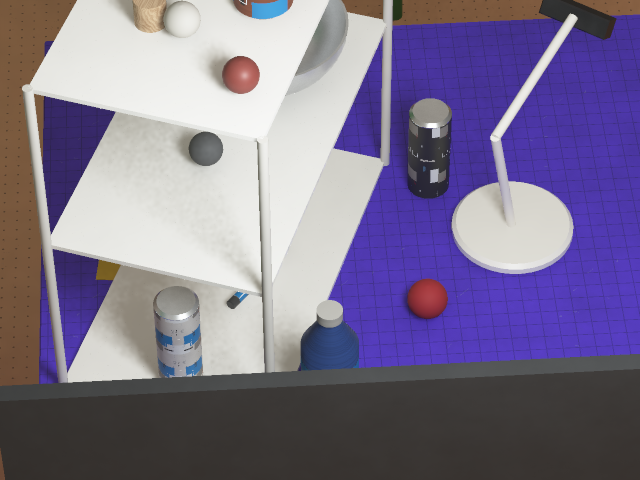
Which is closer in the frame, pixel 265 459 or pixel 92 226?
pixel 265 459

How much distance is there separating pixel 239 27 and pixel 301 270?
49.2 cm

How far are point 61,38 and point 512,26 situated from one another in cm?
91.1

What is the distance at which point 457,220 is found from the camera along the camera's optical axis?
322.3 cm

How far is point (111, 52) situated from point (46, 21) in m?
1.782

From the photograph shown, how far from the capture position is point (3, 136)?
430.7 cm

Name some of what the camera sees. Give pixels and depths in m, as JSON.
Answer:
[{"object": "ball", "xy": [182, 19], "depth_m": 2.733}]

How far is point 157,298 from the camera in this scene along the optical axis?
297.2 centimetres

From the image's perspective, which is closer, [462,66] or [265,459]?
[265,459]

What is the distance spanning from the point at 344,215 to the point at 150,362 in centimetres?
33.6

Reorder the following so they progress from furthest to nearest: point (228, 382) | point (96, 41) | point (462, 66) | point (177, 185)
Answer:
point (462, 66) > point (177, 185) > point (96, 41) > point (228, 382)

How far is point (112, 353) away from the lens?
3091mm

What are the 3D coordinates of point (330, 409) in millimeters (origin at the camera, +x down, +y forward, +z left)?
(172, 2620, -11)

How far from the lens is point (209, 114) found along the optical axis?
268.2 cm

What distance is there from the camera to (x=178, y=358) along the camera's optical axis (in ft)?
9.854

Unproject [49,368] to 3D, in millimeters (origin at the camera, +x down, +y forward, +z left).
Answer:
(154, 3084, 324)

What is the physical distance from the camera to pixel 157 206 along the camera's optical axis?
9.596ft

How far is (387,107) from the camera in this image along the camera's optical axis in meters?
3.237
